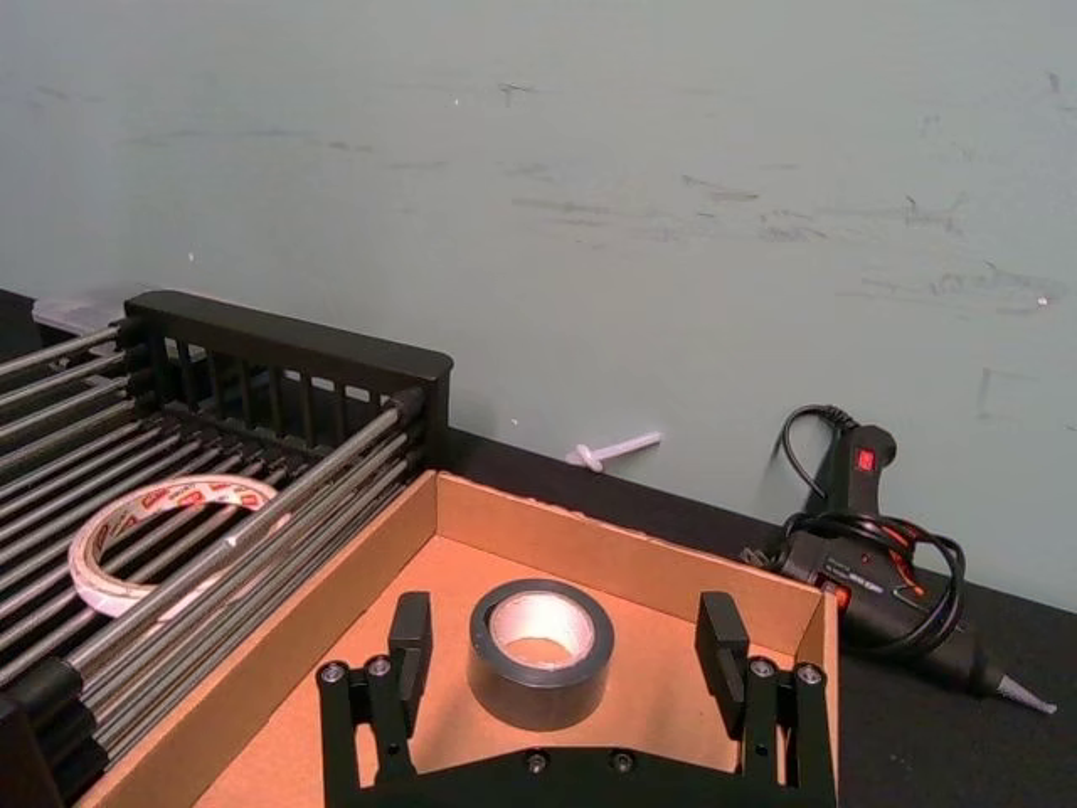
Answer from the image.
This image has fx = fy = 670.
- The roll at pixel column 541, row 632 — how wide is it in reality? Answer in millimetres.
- 55 mm
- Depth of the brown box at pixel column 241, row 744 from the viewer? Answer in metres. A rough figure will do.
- 0.24 m
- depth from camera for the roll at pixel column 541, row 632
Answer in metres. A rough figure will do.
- 0.30 m
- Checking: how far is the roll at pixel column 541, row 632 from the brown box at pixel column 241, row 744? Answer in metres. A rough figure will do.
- 0.13 m
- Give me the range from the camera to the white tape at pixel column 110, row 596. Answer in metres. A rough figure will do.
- 0.28 m
